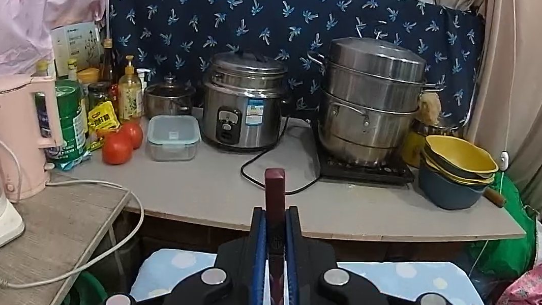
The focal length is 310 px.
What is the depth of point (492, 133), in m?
0.983
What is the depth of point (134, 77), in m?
0.959
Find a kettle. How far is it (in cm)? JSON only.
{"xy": [19, 142], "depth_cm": 47.5}
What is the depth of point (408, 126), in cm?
83.0
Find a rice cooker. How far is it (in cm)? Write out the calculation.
Position in the image: (244, 84)
Edge pixels: (204, 98), (283, 103)
Span in the image = sqrt((283 - 204)**2 + (103 - 98)**2) = 79 px
Actual span ~ 23.1 cm
Distance = focal length * actual span / span in the image = 310 * 23.1 / 79 = 90.6 cm
